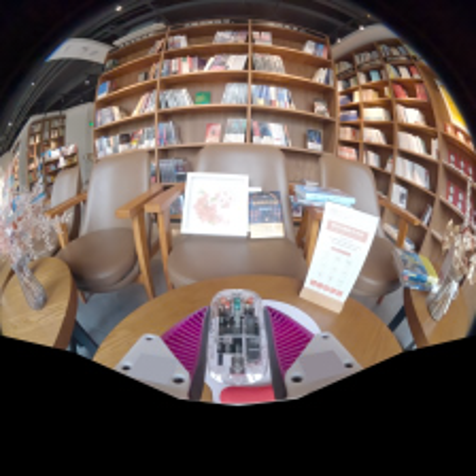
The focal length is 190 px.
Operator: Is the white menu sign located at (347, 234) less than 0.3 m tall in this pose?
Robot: Yes
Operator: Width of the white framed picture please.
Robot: 0.293 m
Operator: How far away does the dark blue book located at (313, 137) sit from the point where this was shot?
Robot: 1.620 m
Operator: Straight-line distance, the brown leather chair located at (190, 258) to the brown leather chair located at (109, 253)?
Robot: 0.382 m
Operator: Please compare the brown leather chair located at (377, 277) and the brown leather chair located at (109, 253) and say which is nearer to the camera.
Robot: The brown leather chair located at (377, 277)
